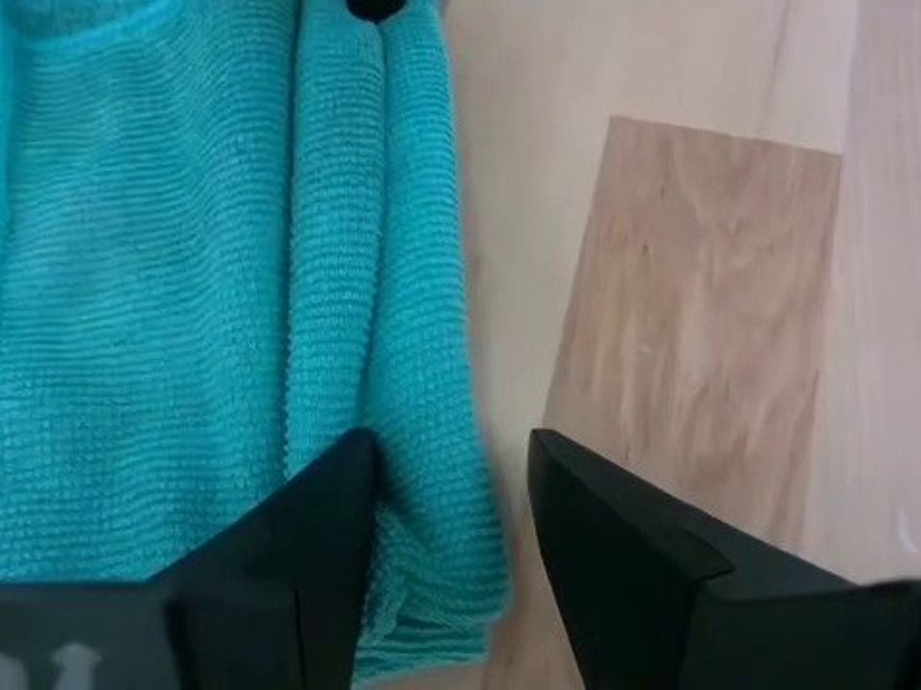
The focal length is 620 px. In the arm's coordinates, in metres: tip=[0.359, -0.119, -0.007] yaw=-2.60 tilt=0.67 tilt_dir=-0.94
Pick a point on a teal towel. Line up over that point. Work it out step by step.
Teal towel: at (206, 313)
Going straight down, the gripper lands at: (446, 459)
Offset right in the picture ≈ -0.044 m
Offset up in the picture ≈ 0.026 m
Picture right, in the arm's axes = (cos(yaw), sin(yaw)) = (cos(-2.60), sin(-2.60)) = (-0.857, -0.516)
Picture up, in the arm's axes = (-sin(yaw), cos(yaw)) = (0.516, -0.857)
Move = offset right · picture right + offset up · picture up = -0.044 · (-0.857, -0.516) + 0.026 · (0.516, -0.857) = (0.051, 0.000) m
New position = tip + move = (0.359, -0.119) + (0.051, 0.000) = (0.410, -0.119) m
Length of the move = √(0.051² + 0.000²) = 0.051 m
Lined up before the move (within 0.02 m)? 0.051 ≥ 0.02, so no
